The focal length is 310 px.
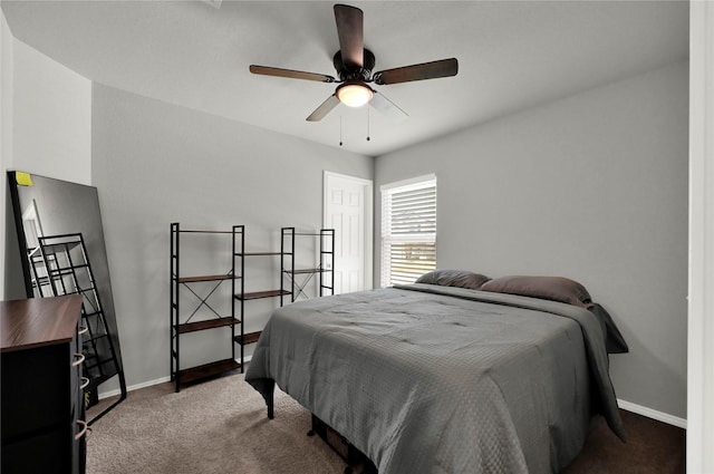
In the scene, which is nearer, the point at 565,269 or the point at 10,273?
the point at 10,273

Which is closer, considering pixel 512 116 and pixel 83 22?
pixel 83 22

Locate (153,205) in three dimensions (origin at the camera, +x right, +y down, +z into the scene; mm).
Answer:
(-1858, -285, 2865)

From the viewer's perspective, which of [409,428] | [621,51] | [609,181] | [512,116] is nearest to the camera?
[409,428]

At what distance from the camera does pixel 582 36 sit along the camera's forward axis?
78.0 inches

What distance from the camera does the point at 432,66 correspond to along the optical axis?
1798 millimetres

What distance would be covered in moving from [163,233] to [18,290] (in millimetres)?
1031

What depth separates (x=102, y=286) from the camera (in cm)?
253

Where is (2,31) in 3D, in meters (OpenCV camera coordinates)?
(-2.06, -1.19, 1.83)

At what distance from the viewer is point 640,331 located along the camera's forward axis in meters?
2.39

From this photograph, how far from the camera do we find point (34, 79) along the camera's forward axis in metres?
2.14

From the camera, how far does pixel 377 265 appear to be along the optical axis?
466cm

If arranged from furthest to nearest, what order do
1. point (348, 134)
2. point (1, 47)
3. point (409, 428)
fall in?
point (348, 134) > point (1, 47) > point (409, 428)

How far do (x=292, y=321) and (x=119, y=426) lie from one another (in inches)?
58.1

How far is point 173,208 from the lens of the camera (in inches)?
117

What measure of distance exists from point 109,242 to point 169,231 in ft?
1.46

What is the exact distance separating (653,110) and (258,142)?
351 cm

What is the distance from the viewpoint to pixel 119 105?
2697 millimetres

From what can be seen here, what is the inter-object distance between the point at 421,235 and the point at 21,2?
378 cm

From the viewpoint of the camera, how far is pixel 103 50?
2145 mm

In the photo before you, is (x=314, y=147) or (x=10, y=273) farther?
(x=314, y=147)

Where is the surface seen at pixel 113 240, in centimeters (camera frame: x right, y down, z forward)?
(-208, 3, 267)

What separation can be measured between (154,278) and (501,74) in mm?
3414
